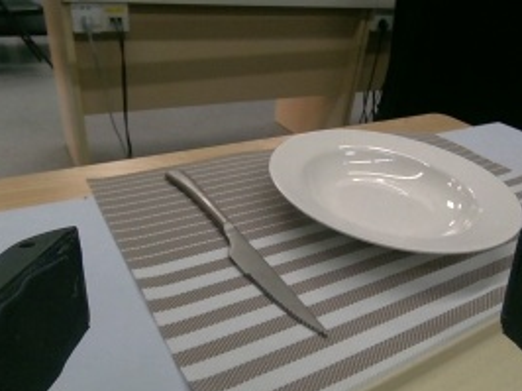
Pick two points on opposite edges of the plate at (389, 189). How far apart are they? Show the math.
Physical span: about 20.7 cm
Edges: (272, 161), (521, 223)
Apparent span = sqrt((521 - 272)^2 + (223 - 161)^2) = 257 px
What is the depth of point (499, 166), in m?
0.507
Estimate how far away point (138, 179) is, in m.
0.410
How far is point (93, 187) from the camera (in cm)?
39.1
